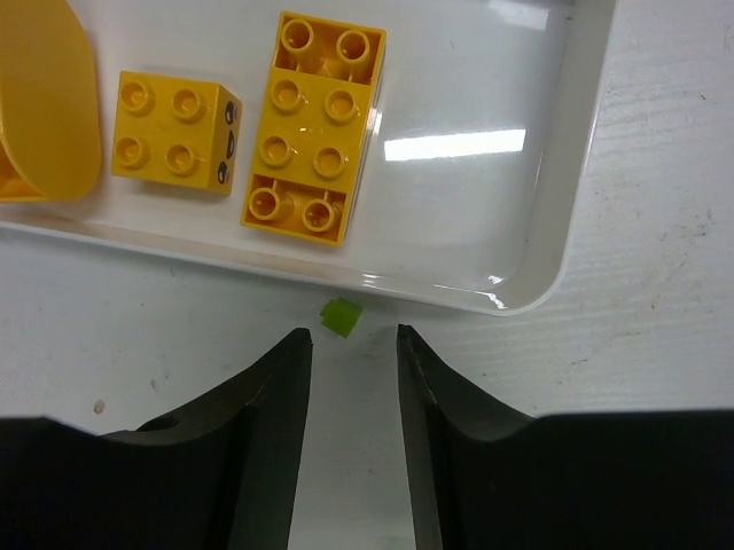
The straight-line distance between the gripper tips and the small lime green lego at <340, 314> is 0.4 inches.
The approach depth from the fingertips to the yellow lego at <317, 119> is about 1.5 inches.
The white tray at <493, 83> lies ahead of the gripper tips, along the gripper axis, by 2.4 inches.
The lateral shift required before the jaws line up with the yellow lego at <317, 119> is 0.4 inches left.
